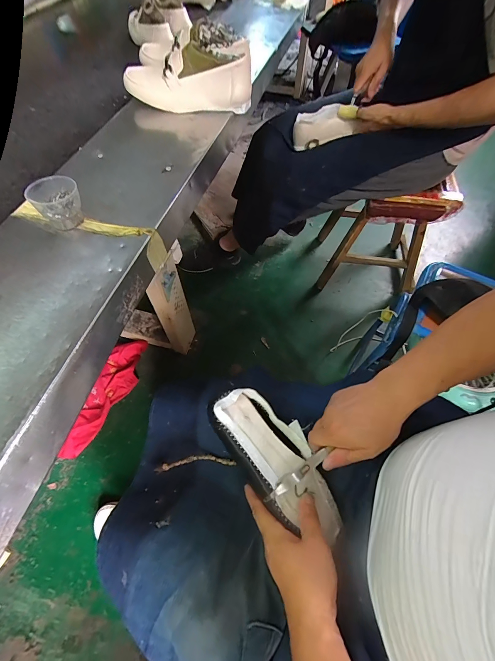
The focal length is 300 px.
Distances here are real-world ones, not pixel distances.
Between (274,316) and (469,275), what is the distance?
64.2 centimetres

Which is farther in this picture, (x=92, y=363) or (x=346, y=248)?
(x=346, y=248)

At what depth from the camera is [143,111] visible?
62.2 cm

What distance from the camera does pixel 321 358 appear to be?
108.8 cm

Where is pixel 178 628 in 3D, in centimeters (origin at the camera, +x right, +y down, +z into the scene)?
(-7.7, 33.2, 33.3)

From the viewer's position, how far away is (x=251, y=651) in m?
0.303

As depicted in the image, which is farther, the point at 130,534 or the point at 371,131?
the point at 371,131

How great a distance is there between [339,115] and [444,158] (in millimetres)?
293

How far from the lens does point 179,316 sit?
0.903 m

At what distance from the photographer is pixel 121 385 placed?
40.29 inches

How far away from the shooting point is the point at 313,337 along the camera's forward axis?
1.126 metres

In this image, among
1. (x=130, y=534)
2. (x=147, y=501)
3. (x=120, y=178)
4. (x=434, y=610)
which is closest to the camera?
(x=434, y=610)

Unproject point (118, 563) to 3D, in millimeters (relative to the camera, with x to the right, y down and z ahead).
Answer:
(-168, 304, 390)

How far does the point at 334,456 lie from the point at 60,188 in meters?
0.509

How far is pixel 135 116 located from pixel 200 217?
2.296 ft

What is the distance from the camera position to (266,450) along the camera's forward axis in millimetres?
394

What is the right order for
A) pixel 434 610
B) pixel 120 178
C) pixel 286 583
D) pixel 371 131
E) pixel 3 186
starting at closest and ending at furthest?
pixel 434 610
pixel 286 583
pixel 120 178
pixel 3 186
pixel 371 131

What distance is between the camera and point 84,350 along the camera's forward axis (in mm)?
345

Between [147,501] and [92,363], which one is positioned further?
[147,501]

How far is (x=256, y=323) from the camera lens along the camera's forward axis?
1.154 metres

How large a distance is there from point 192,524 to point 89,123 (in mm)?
810

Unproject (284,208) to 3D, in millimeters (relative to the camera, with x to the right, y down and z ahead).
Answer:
(111, -364, 895)

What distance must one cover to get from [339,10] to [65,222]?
50.32 inches
